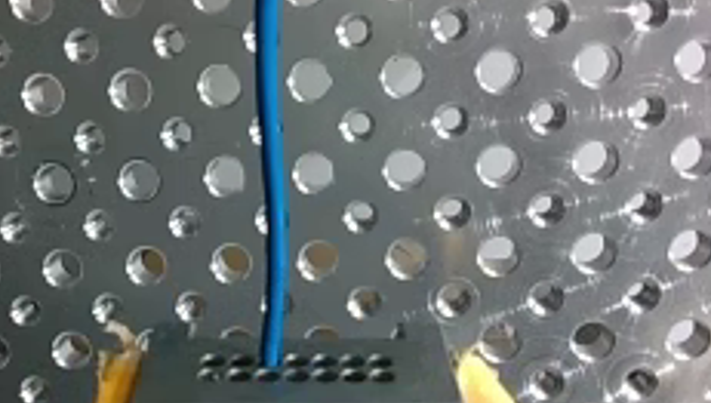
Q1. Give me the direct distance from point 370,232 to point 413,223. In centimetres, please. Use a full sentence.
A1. The estimated distance from point 413,223 to point 370,232 is 1.0 centimetres.

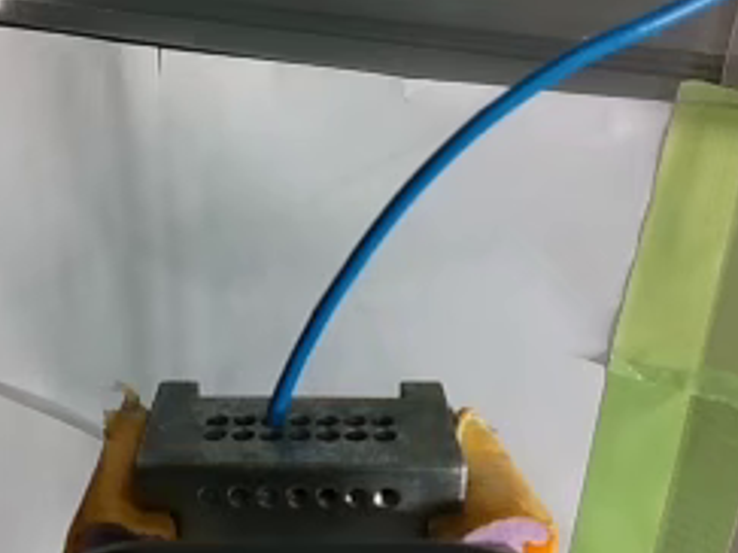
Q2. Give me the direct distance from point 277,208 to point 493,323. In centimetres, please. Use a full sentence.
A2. The estimated distance from point 493,323 to point 277,208 is 9.3 centimetres.

